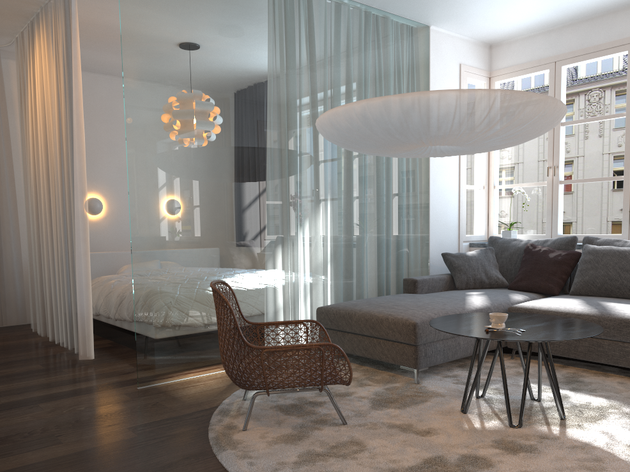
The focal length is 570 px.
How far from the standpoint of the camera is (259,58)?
13.4 ft

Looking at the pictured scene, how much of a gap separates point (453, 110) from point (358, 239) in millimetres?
2009

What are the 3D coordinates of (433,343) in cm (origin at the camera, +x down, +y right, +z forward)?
(69, 76, 356)

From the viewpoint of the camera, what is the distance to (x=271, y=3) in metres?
4.16

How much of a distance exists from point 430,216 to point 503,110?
249cm

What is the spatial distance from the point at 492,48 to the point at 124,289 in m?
4.27

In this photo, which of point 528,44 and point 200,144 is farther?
point 528,44

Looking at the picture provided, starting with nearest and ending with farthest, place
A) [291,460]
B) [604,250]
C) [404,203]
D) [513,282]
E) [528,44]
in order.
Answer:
[291,460]
[604,250]
[513,282]
[404,203]
[528,44]

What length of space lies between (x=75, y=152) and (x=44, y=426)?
2060 millimetres

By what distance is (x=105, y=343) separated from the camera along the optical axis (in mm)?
4929

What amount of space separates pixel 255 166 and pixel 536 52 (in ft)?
10.4

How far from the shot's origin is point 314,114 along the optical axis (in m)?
4.42

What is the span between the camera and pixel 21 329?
573cm

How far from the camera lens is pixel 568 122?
5272mm

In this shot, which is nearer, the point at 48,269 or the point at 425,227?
the point at 48,269

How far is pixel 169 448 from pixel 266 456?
0.48 m

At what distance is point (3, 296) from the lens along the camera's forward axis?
564 centimetres

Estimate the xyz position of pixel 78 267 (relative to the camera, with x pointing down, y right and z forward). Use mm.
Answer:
(233, -1717, 4089)

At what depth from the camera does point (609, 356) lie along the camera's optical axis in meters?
3.50

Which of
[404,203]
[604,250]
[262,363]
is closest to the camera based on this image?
[262,363]

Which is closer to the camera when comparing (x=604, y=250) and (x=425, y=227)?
(x=604, y=250)

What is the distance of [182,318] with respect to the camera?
3693mm

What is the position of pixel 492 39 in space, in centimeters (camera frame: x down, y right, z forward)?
(-191, 174, 569)
